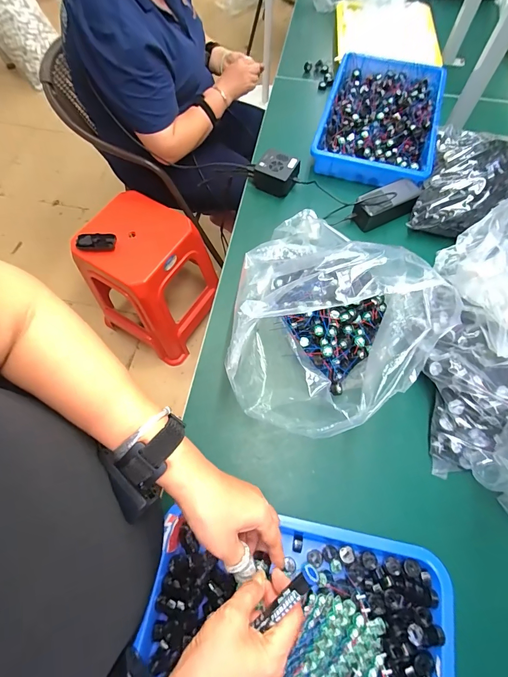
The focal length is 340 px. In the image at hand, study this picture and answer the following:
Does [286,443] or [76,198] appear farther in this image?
[76,198]

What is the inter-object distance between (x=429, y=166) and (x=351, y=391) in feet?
1.62

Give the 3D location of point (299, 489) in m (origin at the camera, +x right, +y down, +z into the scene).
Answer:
(0.069, 0.228, 0.513)

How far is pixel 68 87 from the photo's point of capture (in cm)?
107.9

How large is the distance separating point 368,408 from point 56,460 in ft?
1.10

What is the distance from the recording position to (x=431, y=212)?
64.7cm

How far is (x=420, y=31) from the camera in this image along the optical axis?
3.163 feet

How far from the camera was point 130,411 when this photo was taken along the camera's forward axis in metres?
0.29

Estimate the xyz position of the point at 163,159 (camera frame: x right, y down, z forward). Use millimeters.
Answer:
(-255, -503, 960)

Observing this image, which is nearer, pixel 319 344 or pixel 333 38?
pixel 319 344

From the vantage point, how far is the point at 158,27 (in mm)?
817

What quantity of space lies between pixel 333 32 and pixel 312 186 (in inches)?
27.80

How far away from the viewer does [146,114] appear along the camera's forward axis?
0.85 m

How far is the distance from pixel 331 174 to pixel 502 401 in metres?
0.56

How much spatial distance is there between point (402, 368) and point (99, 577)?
14.86 inches

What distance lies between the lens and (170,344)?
1310 millimetres

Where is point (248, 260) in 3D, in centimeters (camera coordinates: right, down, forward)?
(-0.9, -12.8, 56.0)

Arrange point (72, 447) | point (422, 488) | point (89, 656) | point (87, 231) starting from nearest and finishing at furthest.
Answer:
point (89, 656), point (72, 447), point (422, 488), point (87, 231)

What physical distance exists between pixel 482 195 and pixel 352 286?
41.1 centimetres

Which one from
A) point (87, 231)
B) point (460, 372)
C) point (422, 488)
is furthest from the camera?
point (87, 231)

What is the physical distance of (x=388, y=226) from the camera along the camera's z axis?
696 mm

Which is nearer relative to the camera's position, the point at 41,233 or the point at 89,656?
the point at 89,656

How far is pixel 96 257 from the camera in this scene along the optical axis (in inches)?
39.72
